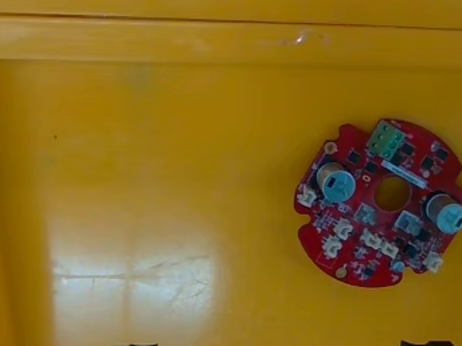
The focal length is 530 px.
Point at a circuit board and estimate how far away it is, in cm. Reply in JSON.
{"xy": [347, 227], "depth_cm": 27.0}
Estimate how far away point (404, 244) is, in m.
0.279
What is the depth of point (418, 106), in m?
0.265
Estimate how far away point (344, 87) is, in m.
0.259
